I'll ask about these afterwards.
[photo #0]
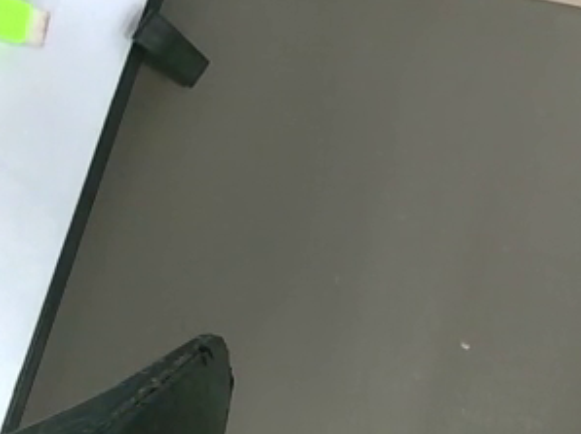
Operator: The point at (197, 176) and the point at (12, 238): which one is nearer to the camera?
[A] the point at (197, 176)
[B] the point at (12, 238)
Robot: [B]
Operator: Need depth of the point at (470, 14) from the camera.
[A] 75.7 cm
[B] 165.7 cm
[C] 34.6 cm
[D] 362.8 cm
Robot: [C]
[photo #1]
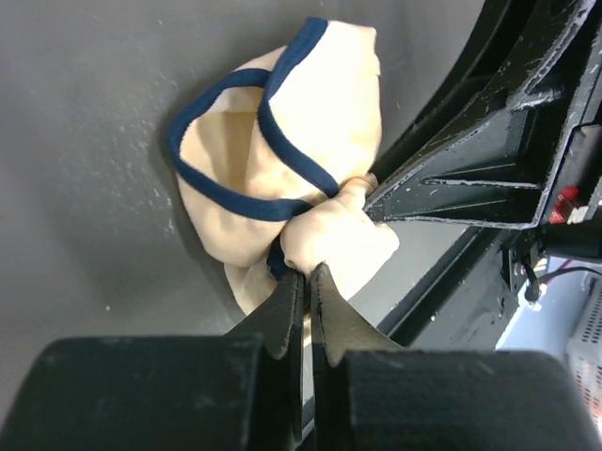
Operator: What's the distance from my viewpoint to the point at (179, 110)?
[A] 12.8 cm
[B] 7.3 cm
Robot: [A]
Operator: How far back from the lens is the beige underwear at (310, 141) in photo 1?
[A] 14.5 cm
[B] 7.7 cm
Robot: [A]
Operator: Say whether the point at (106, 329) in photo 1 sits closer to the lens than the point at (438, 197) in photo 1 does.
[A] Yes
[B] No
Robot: [A]
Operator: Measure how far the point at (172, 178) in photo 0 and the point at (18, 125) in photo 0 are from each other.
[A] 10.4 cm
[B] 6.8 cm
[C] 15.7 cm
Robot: [B]
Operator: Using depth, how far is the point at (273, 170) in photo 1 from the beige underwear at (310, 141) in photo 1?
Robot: 2.4 cm
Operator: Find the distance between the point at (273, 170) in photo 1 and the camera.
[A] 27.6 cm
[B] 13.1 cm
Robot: [B]
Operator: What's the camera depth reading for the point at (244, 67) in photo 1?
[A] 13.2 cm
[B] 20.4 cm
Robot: [A]
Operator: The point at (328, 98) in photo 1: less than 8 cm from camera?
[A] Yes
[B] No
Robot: [B]
